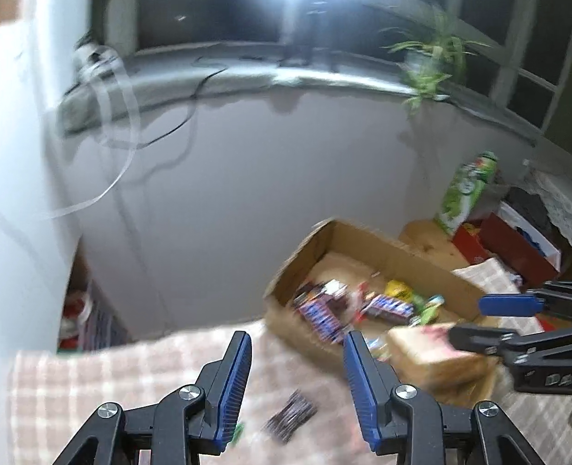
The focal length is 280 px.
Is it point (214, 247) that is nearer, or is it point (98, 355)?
point (98, 355)

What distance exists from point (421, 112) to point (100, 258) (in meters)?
0.898

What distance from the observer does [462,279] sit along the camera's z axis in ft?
0.997

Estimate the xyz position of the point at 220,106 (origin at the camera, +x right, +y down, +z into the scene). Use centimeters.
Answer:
(-12.4, -24.3, 49.4)

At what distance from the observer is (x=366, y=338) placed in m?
0.296

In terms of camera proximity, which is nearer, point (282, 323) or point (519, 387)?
point (519, 387)

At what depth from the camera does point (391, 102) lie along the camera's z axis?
0.579 m

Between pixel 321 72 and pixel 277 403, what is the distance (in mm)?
599

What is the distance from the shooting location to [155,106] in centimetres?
44.7

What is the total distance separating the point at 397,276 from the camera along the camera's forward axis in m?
0.356

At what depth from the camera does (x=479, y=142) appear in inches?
28.65

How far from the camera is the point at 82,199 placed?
0.505 m

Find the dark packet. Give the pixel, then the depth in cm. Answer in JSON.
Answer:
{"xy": [291, 415], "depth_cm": 22.1}

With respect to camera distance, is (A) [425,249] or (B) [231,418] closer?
(B) [231,418]

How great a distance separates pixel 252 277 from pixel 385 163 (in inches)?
19.85

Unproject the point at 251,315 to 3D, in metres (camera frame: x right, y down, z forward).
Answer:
(-0.125, 0.295, 0.983)

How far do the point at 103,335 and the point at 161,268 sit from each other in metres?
0.262

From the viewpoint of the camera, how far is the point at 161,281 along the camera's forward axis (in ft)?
2.421
